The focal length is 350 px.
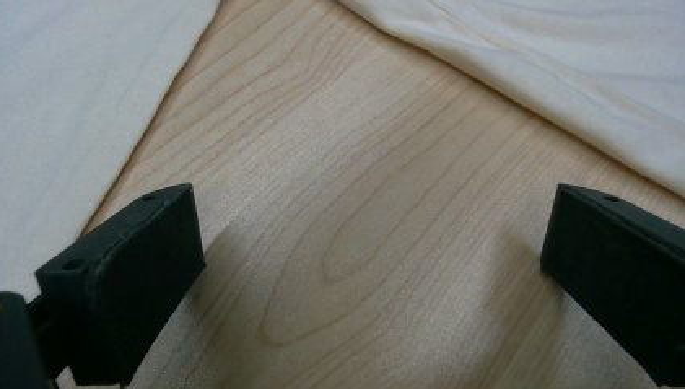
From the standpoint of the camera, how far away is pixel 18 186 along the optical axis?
0.106 meters

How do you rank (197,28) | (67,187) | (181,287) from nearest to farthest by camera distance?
(181,287), (67,187), (197,28)

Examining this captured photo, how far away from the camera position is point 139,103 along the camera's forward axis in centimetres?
11.9

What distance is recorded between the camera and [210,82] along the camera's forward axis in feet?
0.400

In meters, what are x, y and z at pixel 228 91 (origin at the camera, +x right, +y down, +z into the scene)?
(-0.039, -0.035, 0.120)

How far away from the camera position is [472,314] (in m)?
0.090

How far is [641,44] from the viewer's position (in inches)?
5.01

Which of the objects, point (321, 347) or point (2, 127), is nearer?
point (321, 347)

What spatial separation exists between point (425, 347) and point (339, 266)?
30mm

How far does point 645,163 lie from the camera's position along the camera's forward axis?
10.7cm

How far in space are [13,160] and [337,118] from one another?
0.103 meters

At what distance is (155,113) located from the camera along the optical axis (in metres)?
0.117

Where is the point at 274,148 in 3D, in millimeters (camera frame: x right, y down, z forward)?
(-21, -14, 111)

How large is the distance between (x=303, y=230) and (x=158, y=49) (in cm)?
8.9

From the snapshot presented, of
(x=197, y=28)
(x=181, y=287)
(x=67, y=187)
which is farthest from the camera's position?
(x=197, y=28)

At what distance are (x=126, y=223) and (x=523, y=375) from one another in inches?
3.73

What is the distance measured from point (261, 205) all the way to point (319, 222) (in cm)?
1.8

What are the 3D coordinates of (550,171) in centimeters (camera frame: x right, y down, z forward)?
(6.3, -0.7, 10.7)

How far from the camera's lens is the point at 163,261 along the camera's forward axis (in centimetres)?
7.1

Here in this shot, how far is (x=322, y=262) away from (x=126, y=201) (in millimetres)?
61

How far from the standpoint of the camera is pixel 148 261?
0.219ft

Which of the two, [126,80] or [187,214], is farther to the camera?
[126,80]

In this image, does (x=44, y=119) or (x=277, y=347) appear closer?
(x=277, y=347)
